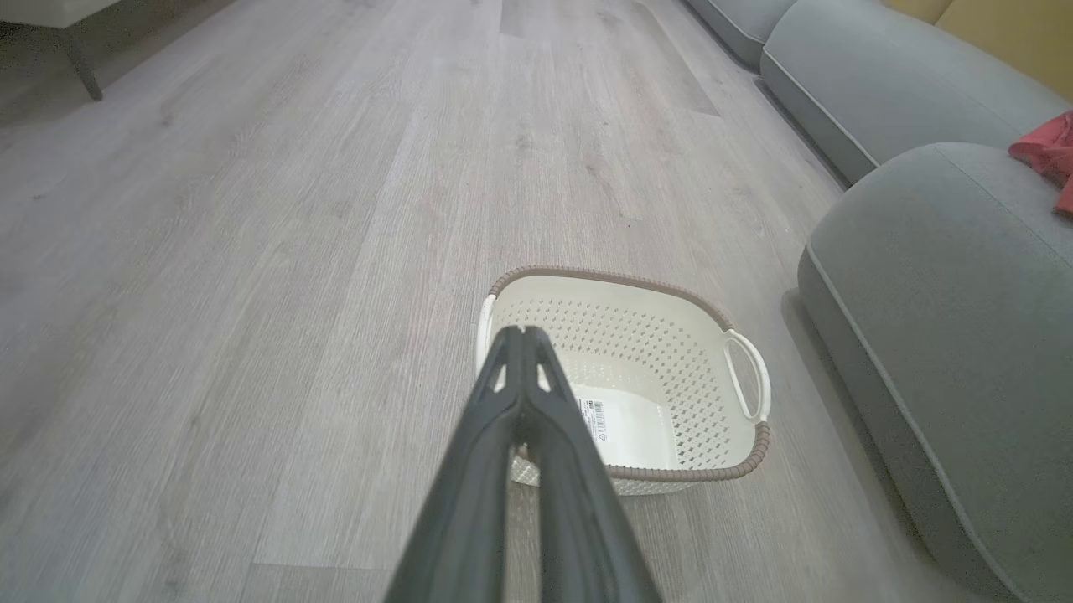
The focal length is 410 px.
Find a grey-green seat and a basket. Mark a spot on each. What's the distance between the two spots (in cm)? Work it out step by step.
Grey-green seat: pixel (936, 266), depth ≈ 50.0 cm
Basket: pixel (642, 340), depth ≈ 57.9 cm
Difference across the image ≈ 37.4 cm
Depth difference = 57.9 - 50.0 = 7.9 cm
Distance = sqrt(difference across the image^2 + depth difference^2) = sqrt(37.4^2 + 7.9^2) = 38.2 cm
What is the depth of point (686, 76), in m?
1.543
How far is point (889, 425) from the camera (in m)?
0.535
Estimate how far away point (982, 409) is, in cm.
42.8
